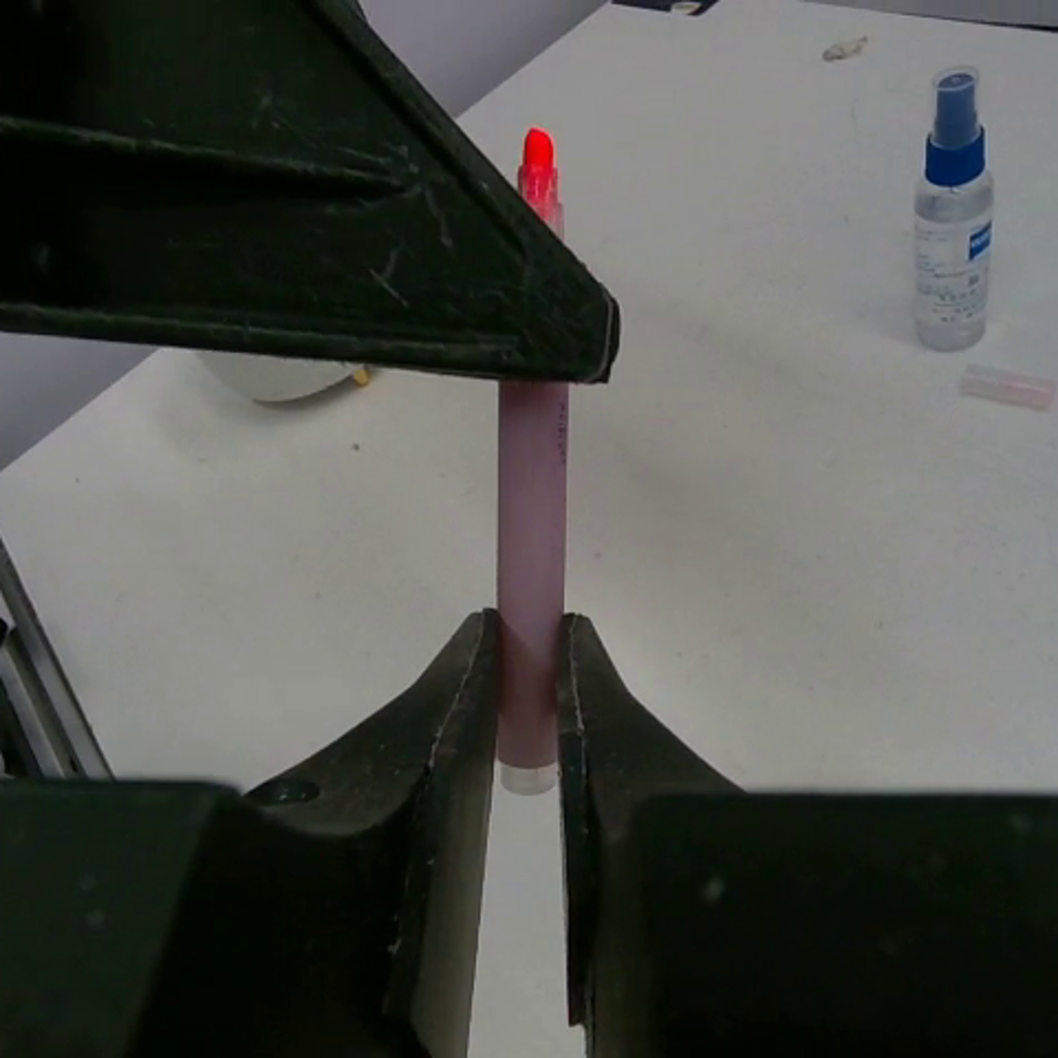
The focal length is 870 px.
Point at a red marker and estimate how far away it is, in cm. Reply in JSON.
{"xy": [530, 406], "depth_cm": 13.3}
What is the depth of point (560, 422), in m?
0.136
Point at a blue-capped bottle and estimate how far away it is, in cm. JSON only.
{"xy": [955, 188], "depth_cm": 35.4}
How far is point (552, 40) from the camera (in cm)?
79.4
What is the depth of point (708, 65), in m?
0.649
